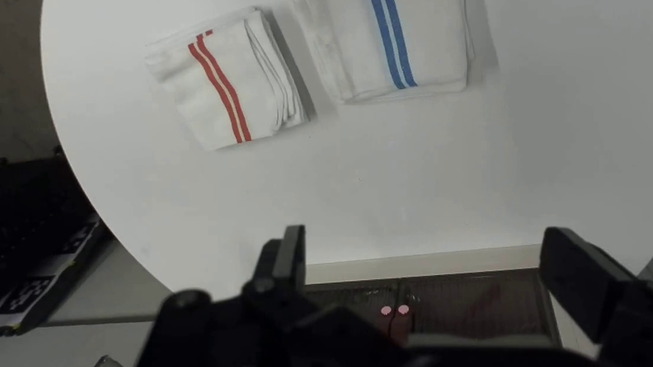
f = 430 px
Which one is closer up, point <647, 344> or point <152, 304>?
a: point <647, 344> b: point <152, 304>
Answer: a
Which one is closer up, point <327, 342> or point <230, 96>?
a: point <327, 342> b: point <230, 96>
Answer: a
Which one is closer up, point <77, 212> or point <344, 113>?
a: point <344, 113> b: point <77, 212>
Answer: a
Depth to point <507, 293>, please.
a: 22.4 inches b: 13.5 inches
Answer: a
